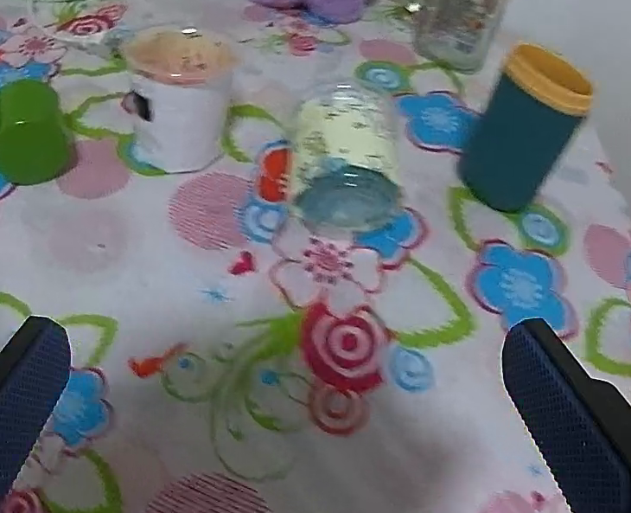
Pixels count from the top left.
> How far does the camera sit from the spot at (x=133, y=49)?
29.3 cm.
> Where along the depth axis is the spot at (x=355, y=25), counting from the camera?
50.9 cm.
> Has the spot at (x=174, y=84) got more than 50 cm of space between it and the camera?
No.
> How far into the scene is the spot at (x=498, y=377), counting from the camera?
28.2 cm.
